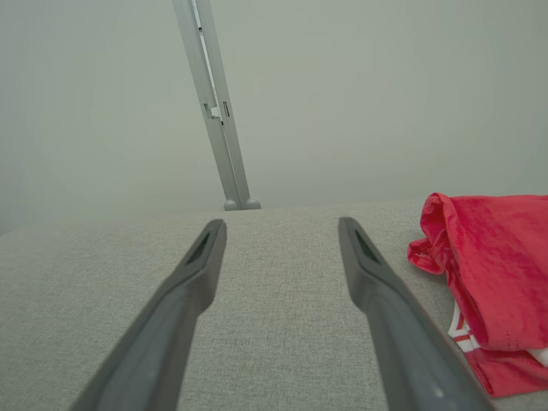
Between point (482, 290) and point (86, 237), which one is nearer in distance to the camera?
point (482, 290)

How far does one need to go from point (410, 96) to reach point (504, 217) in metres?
0.46

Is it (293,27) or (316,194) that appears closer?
(293,27)

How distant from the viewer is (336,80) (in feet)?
2.02

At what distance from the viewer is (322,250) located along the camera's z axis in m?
0.34

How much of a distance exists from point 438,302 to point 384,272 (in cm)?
21.2

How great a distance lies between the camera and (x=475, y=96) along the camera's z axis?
58.4 centimetres

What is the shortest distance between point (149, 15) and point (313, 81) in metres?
0.40

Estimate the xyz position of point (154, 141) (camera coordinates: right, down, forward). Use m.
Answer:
(-0.327, -0.174, 0.764)

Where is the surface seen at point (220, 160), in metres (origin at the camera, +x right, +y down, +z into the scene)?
(-0.144, -0.121, 0.760)

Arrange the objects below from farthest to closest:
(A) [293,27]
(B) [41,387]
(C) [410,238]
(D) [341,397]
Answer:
(A) [293,27], (C) [410,238], (B) [41,387], (D) [341,397]

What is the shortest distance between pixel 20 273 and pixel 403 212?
554mm

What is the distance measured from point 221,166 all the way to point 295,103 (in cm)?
26.0

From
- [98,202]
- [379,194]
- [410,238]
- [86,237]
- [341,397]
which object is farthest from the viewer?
[98,202]

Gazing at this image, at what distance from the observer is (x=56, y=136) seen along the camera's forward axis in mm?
805

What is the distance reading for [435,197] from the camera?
268 mm

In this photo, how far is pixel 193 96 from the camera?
0.69m

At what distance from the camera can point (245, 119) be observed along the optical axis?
69.2 cm

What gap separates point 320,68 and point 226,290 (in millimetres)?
521

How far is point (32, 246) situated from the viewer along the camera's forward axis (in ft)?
1.53

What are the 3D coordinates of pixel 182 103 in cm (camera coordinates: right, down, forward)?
(-22.9, -25.7, 70.0)

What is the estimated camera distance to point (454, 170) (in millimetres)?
664

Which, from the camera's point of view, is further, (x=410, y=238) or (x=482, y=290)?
(x=410, y=238)
